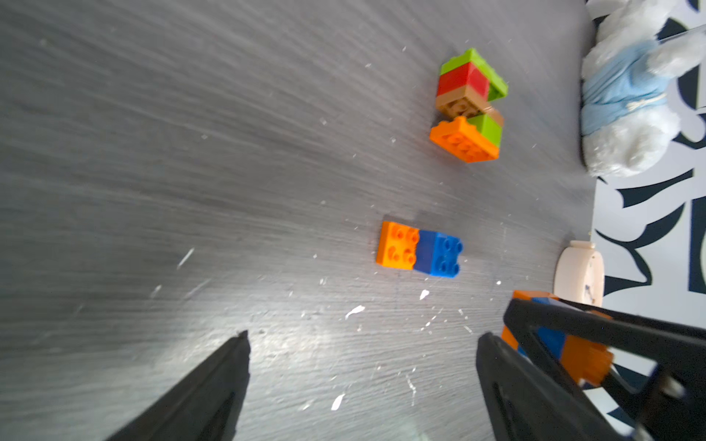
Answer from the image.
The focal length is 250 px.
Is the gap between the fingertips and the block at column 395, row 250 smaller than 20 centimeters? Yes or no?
Yes.
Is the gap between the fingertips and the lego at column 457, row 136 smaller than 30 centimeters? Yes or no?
Yes.
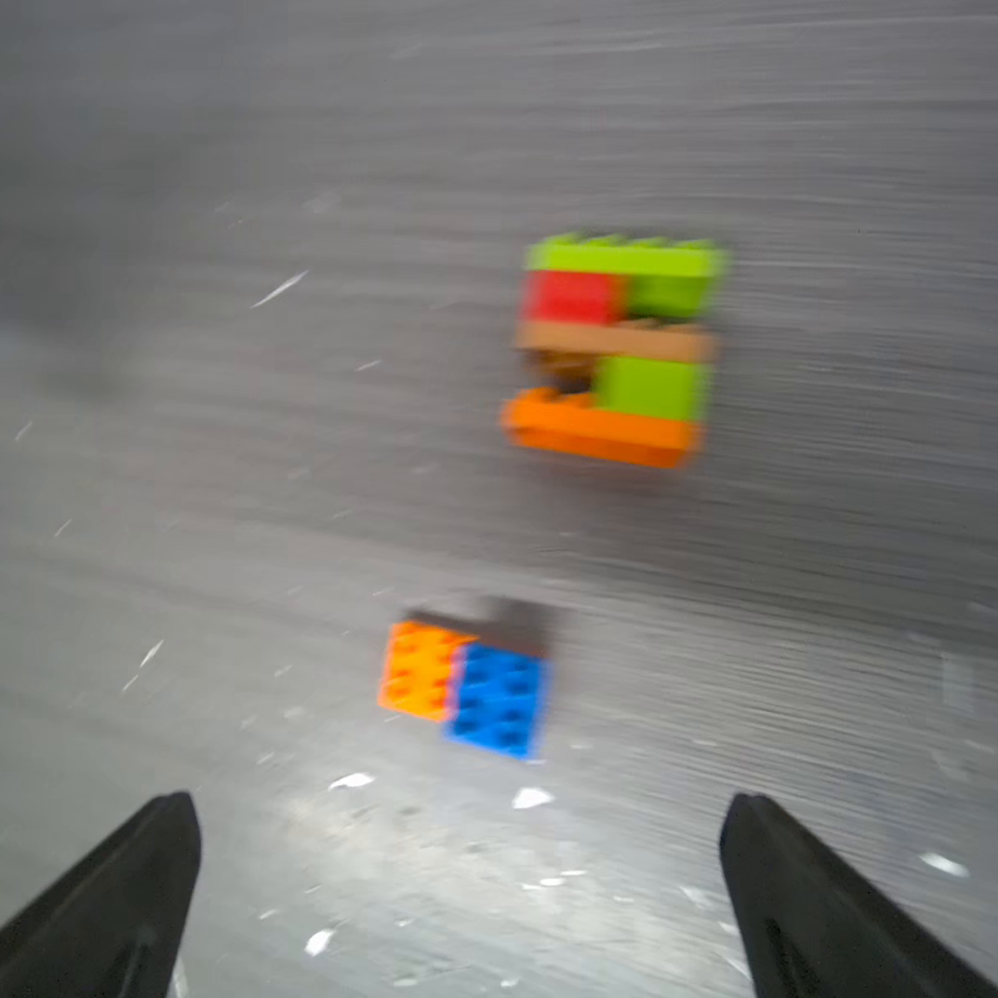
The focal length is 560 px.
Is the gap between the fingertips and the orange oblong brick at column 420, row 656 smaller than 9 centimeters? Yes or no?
No.
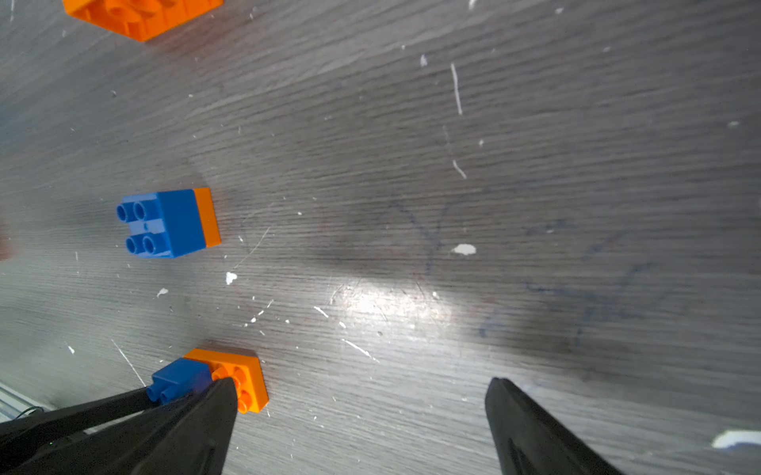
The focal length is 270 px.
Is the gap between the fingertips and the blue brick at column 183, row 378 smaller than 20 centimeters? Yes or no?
Yes.
